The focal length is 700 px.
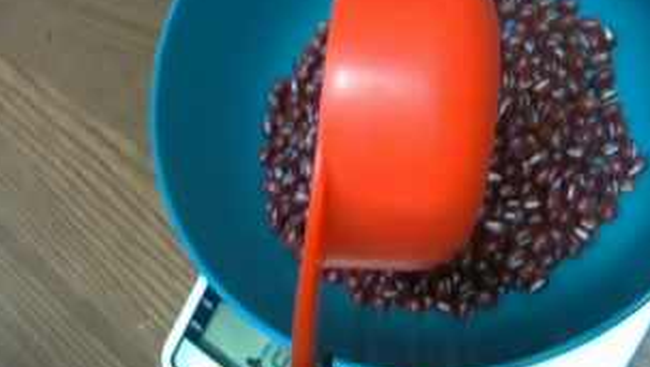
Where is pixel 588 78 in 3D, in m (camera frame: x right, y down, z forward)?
(0.087, -0.035, 0.228)

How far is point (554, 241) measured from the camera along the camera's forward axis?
21.6 centimetres

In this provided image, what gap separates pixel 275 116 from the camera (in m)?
0.252

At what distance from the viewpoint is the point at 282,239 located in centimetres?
22.8

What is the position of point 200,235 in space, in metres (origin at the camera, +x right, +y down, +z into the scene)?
(-0.036, 0.015, 0.205)

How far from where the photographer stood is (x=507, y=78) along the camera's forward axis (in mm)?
228

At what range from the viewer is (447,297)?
0.220m

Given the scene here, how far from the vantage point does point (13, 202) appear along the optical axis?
360 mm

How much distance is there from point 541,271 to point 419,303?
0.128ft

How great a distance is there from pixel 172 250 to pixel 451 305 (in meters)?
0.149

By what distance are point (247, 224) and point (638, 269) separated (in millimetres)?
115

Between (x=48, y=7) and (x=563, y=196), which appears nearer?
(x=563, y=196)

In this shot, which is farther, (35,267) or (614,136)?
(35,267)

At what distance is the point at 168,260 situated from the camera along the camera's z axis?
0.320 m

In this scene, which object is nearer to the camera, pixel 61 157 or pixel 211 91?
pixel 211 91

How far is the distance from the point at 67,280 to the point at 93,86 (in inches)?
3.92

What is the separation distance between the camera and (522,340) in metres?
0.183

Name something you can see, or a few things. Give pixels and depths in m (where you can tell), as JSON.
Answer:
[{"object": "orange scoop", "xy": [406, 101]}, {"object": "beans", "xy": [571, 147], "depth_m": 0.219}]
